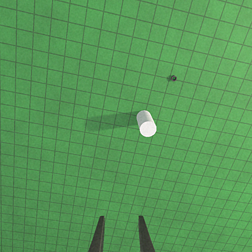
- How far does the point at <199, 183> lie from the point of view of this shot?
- Approximately 470mm.
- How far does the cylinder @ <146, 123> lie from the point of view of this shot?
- Approximately 344mm.
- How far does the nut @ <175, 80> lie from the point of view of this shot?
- Approximately 374mm.
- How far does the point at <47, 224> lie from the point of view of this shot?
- Approximately 496mm.
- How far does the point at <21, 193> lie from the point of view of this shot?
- Approximately 458mm.
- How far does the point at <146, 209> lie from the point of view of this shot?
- Approximately 492mm.
